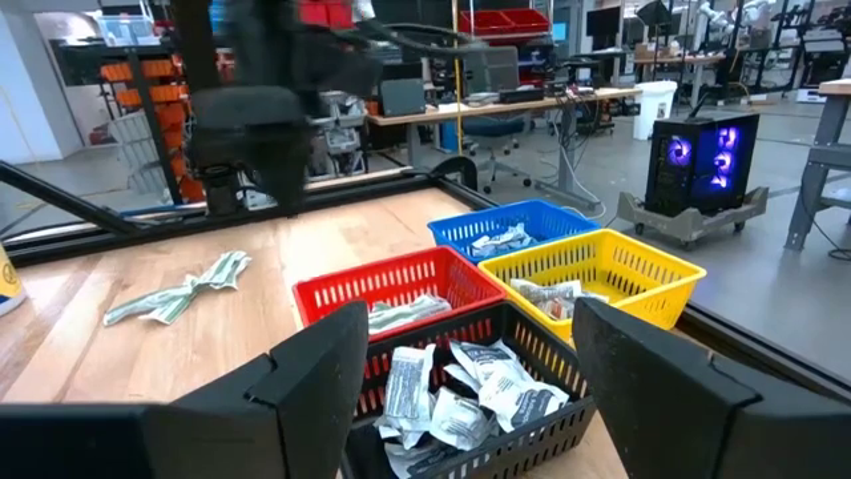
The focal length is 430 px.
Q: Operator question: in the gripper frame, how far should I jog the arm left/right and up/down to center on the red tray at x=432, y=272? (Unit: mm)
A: 5 mm to the left; 119 mm down
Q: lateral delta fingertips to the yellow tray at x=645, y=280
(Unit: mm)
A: 186 mm to the right
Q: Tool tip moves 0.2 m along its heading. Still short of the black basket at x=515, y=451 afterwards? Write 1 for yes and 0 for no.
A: 0
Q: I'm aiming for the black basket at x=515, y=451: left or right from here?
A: right
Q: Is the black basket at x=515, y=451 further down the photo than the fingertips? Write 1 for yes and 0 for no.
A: 1
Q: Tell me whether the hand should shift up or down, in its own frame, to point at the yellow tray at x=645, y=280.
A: down
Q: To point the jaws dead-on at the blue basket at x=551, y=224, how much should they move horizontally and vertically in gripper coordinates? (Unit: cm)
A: 13.3 cm to the right; 10.0 cm down
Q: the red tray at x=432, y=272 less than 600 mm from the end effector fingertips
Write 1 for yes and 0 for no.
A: 1
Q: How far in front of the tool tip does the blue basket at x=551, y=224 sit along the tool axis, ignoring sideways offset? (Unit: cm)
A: 38.3 cm
